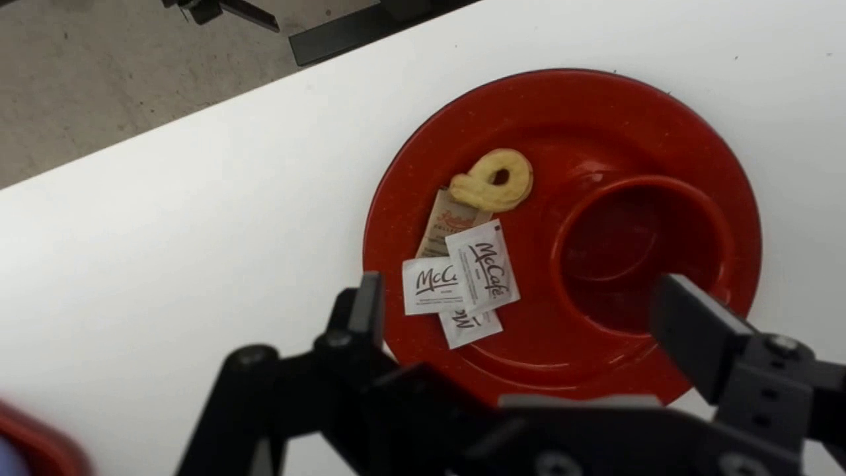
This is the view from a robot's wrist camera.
Query: Horizontally in the photo, is the path from the printed tea packet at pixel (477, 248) to the red plate at pixel (638, 210) to the right or to the left?
Result: right
Query: Is the printed tea packet less than 16 mm wide? (yes/no)
Result: no
